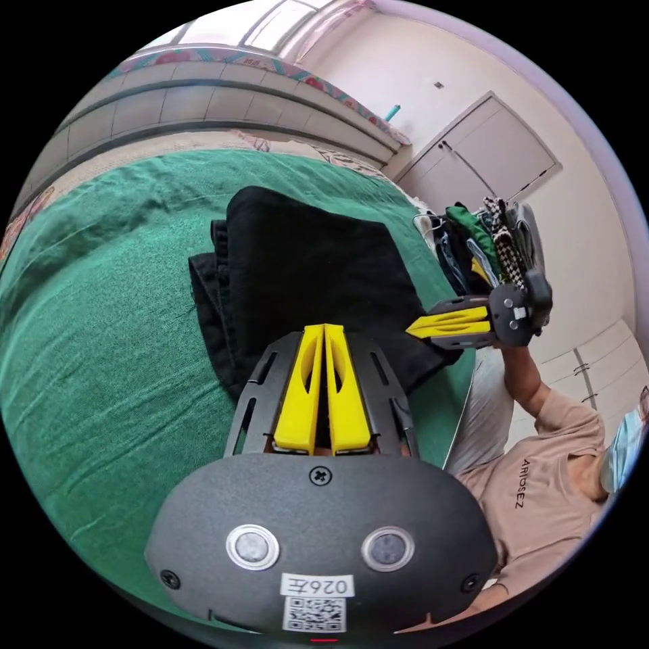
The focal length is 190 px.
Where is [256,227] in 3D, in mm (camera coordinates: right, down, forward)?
(-89, -134, 216)

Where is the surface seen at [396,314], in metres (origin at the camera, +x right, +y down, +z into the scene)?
(0.165, -0.040, 0.425)

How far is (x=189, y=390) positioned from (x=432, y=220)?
121.6 centimetres

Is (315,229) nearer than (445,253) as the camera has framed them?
Yes

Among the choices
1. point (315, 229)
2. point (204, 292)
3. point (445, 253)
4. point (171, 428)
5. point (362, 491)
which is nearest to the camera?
point (362, 491)

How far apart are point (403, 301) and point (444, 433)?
1.231 ft

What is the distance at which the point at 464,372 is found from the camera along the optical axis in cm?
56.3

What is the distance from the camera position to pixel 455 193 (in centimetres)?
221.7

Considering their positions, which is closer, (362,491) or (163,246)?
(362,491)

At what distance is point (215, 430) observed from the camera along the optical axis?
0.191m

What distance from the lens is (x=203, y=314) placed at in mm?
223

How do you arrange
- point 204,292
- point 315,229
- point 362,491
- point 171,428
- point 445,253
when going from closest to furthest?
point 362,491 → point 171,428 → point 204,292 → point 315,229 → point 445,253

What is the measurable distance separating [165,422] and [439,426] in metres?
0.567

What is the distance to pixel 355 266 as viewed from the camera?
1.268ft

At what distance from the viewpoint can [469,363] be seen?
60.9 cm

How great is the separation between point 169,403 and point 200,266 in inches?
7.24

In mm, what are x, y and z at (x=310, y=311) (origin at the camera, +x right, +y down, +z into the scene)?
(-23, -30, 289)

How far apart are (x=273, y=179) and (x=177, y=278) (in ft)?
1.342

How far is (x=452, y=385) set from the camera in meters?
0.501

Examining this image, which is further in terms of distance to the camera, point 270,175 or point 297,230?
point 270,175

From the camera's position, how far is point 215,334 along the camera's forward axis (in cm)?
22.2

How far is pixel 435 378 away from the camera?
1.525ft

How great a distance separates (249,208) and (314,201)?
36.5 cm
